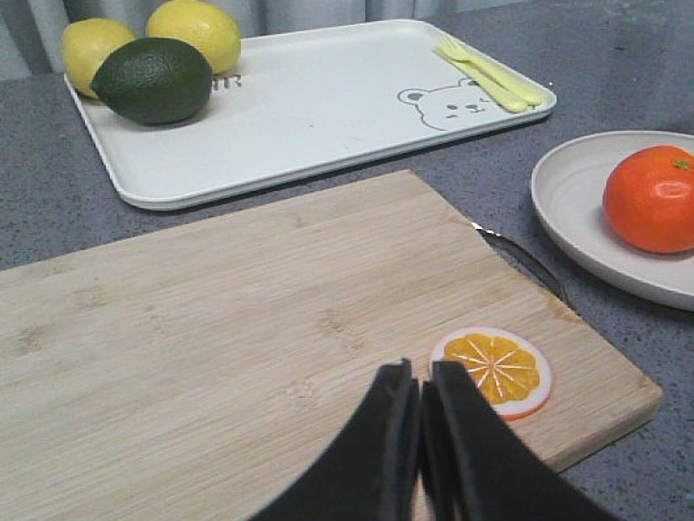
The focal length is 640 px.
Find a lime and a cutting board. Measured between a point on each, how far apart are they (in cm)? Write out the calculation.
Lime: at (152, 81), depth ~ 48.0 cm
Cutting board: at (185, 364), depth ~ 30.5 cm
Difference in the image plane ~ 20.1 cm
Depth difference = 48.0 - 30.5 = 17.5 cm
Straight-line distance = sqrt(difference in the image plane**2 + depth difference**2) = sqrt(20.1**2 + 17.5**2) = 26.7 cm
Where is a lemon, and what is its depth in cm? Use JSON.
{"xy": [197, 22], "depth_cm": 56.0}
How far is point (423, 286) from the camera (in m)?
0.359
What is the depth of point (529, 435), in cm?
28.3
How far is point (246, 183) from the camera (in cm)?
44.0
